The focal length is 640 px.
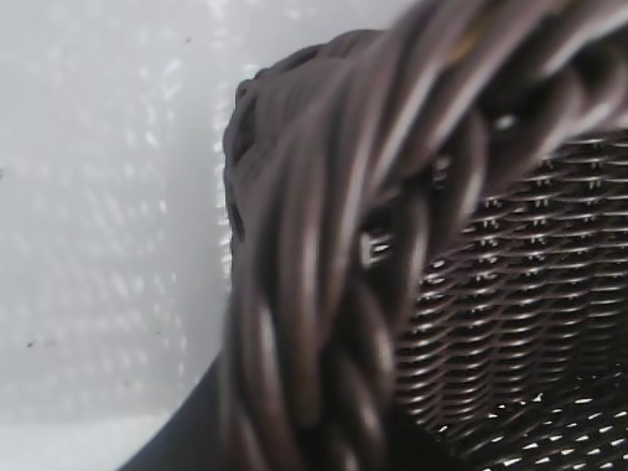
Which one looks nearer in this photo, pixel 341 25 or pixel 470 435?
pixel 341 25

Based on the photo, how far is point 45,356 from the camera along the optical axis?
17.1cm

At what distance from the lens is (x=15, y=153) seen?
0.149 meters

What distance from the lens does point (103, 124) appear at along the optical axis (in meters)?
0.154

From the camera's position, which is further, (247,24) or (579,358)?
(579,358)

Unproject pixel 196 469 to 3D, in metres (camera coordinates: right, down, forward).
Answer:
(-0.013, 0.026, 0.071)

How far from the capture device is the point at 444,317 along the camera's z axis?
0.200m

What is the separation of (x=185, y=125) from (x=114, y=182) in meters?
0.023

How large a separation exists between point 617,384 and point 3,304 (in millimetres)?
203

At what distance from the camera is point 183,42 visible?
0.155m

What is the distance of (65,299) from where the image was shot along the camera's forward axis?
16.7 cm

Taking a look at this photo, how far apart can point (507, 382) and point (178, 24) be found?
155 millimetres

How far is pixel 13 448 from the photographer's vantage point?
17.8 cm

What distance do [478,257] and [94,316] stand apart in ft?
0.375

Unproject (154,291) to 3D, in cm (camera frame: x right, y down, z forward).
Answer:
(-4.5, 1.6, 17.8)

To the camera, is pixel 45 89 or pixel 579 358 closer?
pixel 45 89

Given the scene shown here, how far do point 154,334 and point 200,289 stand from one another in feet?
0.060

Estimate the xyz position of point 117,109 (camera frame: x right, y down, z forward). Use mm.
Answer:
(-48, -31, 155)

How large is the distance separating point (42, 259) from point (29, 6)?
0.200ft

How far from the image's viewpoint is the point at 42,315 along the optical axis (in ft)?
0.547

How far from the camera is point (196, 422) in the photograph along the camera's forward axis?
0.083m
